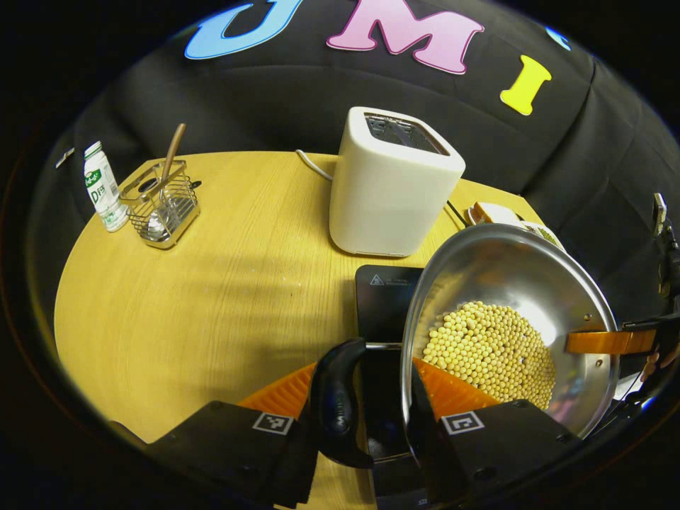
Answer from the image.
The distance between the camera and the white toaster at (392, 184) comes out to 21.0 centimeters.
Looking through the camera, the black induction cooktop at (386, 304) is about 21.4 centimeters away.
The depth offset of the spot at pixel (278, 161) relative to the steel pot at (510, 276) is 25.9 centimeters.
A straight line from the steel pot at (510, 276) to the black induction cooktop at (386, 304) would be 13.8 centimeters long.
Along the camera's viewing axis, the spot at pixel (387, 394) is 13.9 centimeters out.
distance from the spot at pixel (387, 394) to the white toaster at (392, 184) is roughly 21.0 centimeters
